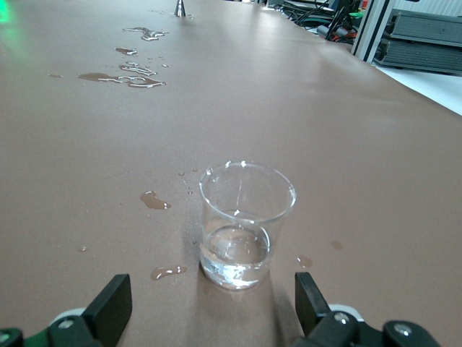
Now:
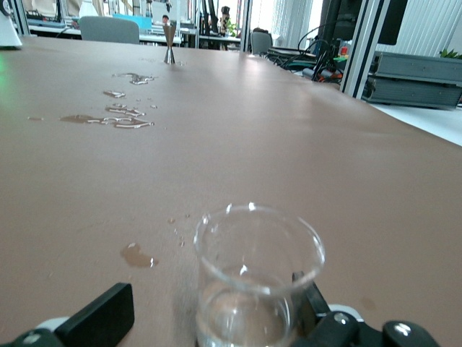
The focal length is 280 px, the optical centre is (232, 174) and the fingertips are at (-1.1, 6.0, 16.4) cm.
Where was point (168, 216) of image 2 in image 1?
[179, 170]
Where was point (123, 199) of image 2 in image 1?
[140, 153]
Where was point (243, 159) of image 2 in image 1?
[247, 121]
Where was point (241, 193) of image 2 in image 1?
[242, 152]
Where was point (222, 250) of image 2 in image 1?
[221, 197]
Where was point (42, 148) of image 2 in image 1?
[65, 105]
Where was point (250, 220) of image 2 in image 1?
[242, 174]
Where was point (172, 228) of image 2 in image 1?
[182, 179]
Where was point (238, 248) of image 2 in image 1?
[233, 196]
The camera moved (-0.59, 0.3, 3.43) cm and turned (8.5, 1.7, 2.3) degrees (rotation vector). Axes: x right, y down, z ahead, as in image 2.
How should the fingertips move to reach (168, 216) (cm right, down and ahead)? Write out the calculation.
In image 1: (179, 170)
Lens distortion: small
Without the rotation = (179, 170) rotated by (-8.5, -1.7, -2.3) degrees = (171, 214)
Shift in x = 171 - 168 = 3 px, too small to triangulate
Depth by eye ≈ 21.6 cm
Right of the camera = (x - centre x) × depth / focal length = (168 - 232) × 21.6 / 280 = -4.9 cm
Down from the camera = (y - centre y) × depth / focal length = (216 - 174) × 21.6 / 280 = 3.2 cm
Offset = (right, down, depth) - fingertips = (-4.9, 3.2, 21.6) - (-1.1, 6.0, 16.4) = (-3.8, -2.8, 5.2) cm
Between the fingers? no
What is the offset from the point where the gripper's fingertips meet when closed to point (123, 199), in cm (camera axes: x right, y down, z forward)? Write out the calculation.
In image 1: (140, 153)
Lens distortion: small
Without the rotation = (140, 153) rotated by (-8.5, -1.7, -2.3) degrees = (131, 199)
Shift in x = 131 - 123 = 8 px, too small to triangulate
Depth by eye ≈ 23.0 cm
Right of the camera = (x - centre x) × depth / focal length = (123 - 232) × 23.0 / 280 = -9.0 cm
Down from the camera = (y - centre y) × depth / focal length = (199 - 174) × 23.0 / 280 = 2.1 cm
Offset = (right, down, depth) - fingertips = (-9.0, 2.1, 23.0) - (-1.1, 6.0, 16.4) = (-7.9, -3.9, 6.6) cm
Between the fingers? no
